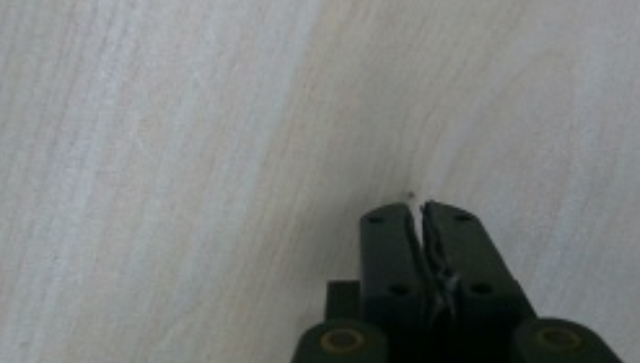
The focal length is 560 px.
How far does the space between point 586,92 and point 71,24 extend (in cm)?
10.1

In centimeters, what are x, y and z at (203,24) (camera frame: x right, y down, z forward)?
(-2.1, -2.9, 10.8)

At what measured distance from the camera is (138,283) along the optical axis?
4.44 inches

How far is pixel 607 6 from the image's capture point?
111 mm

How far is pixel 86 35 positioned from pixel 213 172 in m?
0.03

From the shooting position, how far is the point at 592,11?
11.1 centimetres

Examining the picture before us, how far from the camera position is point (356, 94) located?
0.363 feet

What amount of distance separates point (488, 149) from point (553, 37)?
26 mm

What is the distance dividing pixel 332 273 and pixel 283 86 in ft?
0.13

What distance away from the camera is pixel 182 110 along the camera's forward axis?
0.11 m

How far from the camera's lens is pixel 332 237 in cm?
11.4

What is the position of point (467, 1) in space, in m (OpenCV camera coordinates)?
(0.029, -0.035, 0.110)

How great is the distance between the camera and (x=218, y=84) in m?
0.11

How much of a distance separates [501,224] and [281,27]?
59mm

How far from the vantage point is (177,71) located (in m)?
0.11

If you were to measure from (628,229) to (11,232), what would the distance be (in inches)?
4.94

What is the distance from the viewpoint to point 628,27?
11.1cm

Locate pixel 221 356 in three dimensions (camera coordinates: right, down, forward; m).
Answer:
(-0.020, 0.036, 0.115)
